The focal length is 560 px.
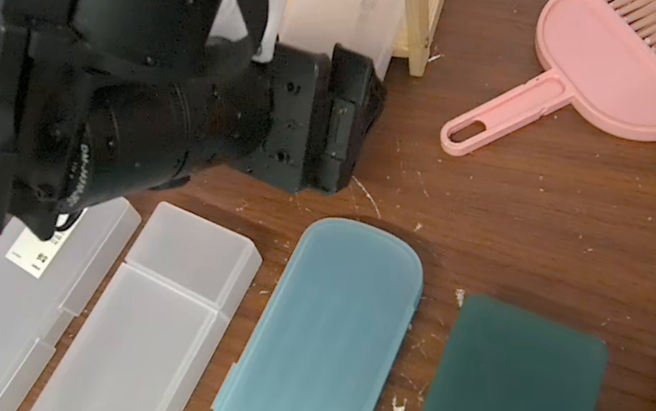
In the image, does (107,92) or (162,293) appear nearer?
(107,92)

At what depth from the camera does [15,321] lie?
1.113ft

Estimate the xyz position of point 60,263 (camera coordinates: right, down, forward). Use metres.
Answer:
(-0.175, 0.036, 0.354)

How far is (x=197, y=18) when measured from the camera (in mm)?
190

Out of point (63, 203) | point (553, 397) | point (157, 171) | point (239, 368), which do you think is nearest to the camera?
point (63, 203)

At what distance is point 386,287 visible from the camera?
31.4cm

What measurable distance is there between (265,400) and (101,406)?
3.77 inches

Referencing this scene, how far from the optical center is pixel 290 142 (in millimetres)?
284

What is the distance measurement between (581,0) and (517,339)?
0.749 feet

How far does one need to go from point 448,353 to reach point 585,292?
0.084m

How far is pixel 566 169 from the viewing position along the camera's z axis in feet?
1.126

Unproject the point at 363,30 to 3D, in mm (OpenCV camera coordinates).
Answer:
(22, -104, 371)

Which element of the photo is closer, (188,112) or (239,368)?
(188,112)

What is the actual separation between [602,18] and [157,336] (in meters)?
0.335

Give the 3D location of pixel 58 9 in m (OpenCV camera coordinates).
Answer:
(-0.084, -0.056, 0.171)

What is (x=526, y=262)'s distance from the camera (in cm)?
32.1

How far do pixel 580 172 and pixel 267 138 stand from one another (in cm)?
18.6

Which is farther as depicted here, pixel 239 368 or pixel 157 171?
pixel 239 368

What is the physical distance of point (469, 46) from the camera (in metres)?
0.400

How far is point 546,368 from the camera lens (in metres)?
0.271

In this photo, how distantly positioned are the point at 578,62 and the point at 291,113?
0.198 meters

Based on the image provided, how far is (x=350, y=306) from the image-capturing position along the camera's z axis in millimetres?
312

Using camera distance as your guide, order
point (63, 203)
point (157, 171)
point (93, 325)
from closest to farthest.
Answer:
point (63, 203), point (157, 171), point (93, 325)
